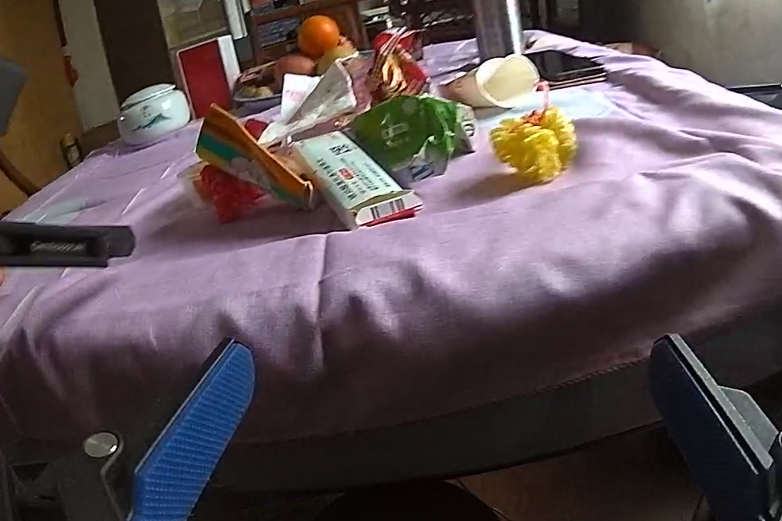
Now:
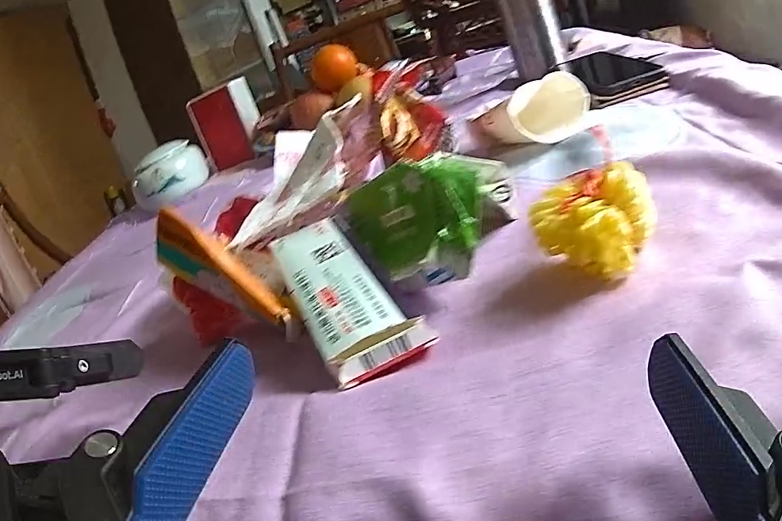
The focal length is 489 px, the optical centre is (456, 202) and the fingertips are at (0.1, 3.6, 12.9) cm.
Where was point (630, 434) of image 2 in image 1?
[551, 239]
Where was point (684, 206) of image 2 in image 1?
[599, 150]
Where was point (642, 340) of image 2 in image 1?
[561, 202]
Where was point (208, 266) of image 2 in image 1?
[244, 152]
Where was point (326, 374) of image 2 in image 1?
[339, 224]
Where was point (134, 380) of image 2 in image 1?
[158, 246]
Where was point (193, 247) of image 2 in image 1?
[235, 137]
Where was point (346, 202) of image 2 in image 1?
[352, 122]
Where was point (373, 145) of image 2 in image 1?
[370, 88]
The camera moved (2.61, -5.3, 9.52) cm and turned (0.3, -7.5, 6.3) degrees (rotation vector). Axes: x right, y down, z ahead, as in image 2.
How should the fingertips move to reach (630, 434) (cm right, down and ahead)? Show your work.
Match in image 1: (551, 239)
Lens distortion: too large to triangulate
Depth ≈ 12.1 cm
Right of the camera ≈ 4.9 cm
Down from the camera ≈ 6.6 cm
From the fingertips = (right, down, depth) - fingertips = (4.9, 6.6, 12.1) - (0.1, 3.6, 12.9) = (4.8, 3.0, -0.8) cm
Between the fingers? no
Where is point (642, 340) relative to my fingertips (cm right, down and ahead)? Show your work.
Match in image 1: (561, 202)
Lens distortion: too large to triangulate
Depth ≈ 15.2 cm
Right of the camera ≈ 6.3 cm
Down from the camera ≈ 4.7 cm
From the fingertips = (right, down, depth) - fingertips = (6.3, 4.7, 15.2) - (0.1, 3.6, 12.9) = (6.2, 1.1, 2.3) cm
Between the fingers? no
